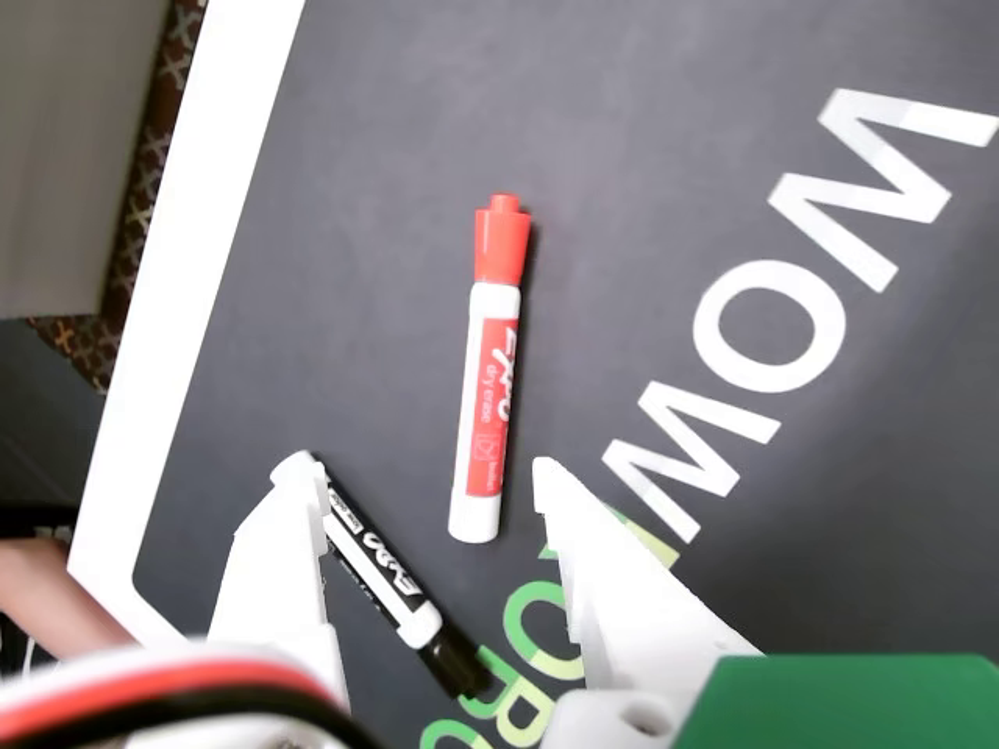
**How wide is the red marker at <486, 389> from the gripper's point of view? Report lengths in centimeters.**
The red marker at <486, 389> has a width of 2.1 cm.

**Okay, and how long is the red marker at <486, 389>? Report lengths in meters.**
Lengthwise, the red marker at <486, 389> comes in at around 0.151 m.

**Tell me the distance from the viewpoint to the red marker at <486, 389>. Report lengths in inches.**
The depth of the red marker at <486, 389> is 6.5 in.

